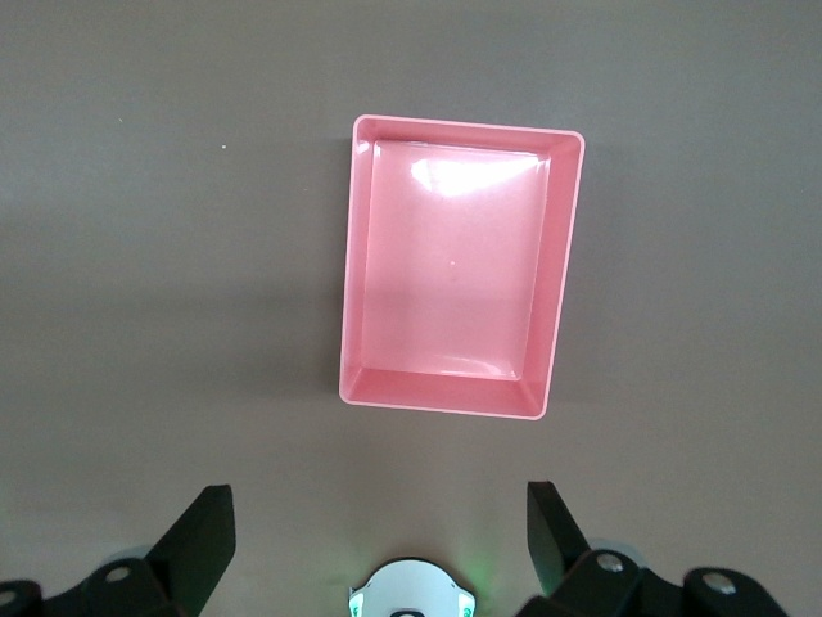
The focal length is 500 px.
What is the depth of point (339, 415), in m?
0.69
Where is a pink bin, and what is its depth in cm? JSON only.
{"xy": [460, 212], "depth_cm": 62.6}
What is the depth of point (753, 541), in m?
0.71
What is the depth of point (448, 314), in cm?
65.5
